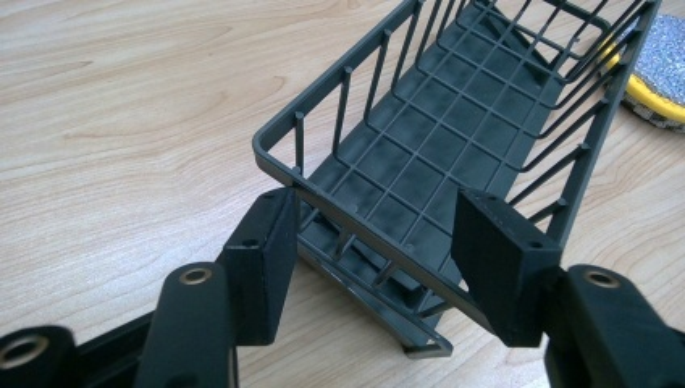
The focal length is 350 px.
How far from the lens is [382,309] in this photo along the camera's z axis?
16.3 centimetres

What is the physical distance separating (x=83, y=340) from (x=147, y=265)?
0.140ft

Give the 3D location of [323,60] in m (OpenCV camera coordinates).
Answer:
(-0.014, -0.101, 0.265)

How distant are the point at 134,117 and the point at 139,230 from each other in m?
0.079

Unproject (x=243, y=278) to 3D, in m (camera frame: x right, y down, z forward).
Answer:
(-0.020, 0.017, 0.070)

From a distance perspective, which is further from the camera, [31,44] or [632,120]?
[632,120]

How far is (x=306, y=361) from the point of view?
174 millimetres

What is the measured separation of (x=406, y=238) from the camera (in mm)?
160

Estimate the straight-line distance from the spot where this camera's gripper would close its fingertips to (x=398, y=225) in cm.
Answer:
5.5

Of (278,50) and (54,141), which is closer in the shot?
(54,141)

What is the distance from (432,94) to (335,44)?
0.362ft

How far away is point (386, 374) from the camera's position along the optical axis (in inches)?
6.91

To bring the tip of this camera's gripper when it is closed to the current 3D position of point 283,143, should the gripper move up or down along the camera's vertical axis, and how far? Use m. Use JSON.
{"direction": "up", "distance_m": 0.041}

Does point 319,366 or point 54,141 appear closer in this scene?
point 319,366

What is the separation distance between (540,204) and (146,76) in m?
0.279

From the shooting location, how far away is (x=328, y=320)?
18.4 centimetres

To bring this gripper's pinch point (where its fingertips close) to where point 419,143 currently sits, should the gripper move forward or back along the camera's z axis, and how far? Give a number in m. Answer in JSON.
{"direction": "forward", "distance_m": 0.073}

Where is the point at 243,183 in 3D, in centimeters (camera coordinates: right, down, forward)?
(-6.0, -0.7, 21.3)

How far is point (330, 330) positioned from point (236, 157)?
4.64 inches

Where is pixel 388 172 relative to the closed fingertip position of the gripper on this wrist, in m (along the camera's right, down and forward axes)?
(0.013, -0.019, 0.063)

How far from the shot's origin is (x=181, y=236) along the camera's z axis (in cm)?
19.5

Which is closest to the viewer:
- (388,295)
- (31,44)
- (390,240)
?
(390,240)

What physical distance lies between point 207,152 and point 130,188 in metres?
0.048

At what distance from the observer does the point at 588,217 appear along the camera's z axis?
23.4 cm

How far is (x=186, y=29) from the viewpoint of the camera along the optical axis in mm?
263

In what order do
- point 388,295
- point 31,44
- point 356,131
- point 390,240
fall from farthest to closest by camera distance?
point 31,44, point 356,131, point 388,295, point 390,240

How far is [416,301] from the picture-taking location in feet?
0.532
